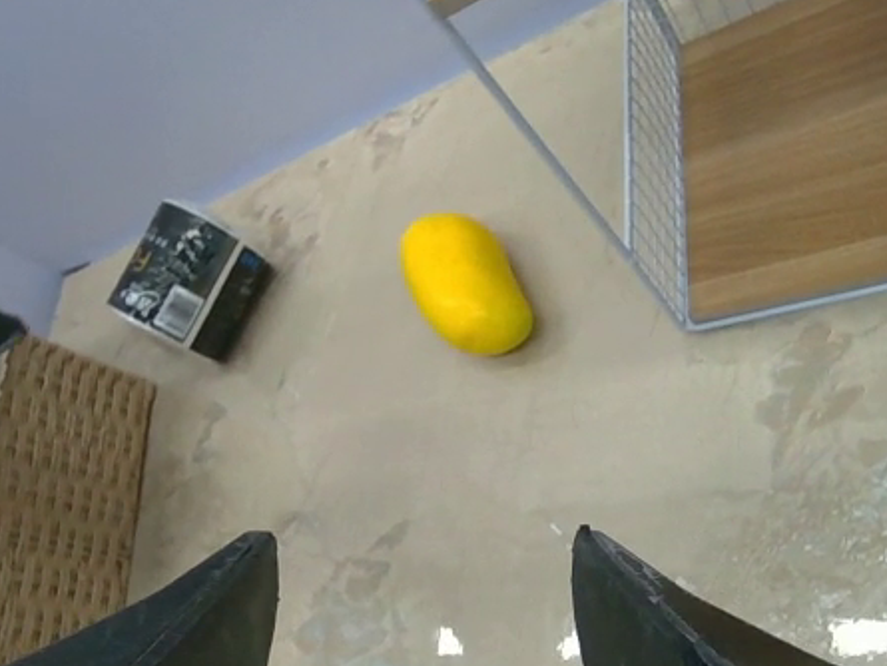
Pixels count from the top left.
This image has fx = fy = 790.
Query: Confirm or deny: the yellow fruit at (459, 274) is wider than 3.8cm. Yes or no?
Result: yes
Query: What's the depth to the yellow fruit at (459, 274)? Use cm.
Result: 47.3cm
